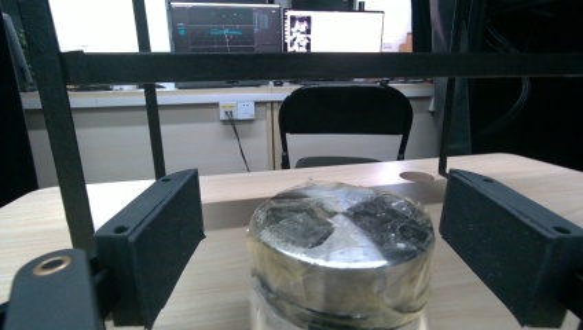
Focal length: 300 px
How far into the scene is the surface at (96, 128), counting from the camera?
~137 centimetres
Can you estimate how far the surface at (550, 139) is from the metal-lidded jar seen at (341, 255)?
~150 centimetres
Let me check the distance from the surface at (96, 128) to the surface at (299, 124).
~98 centimetres
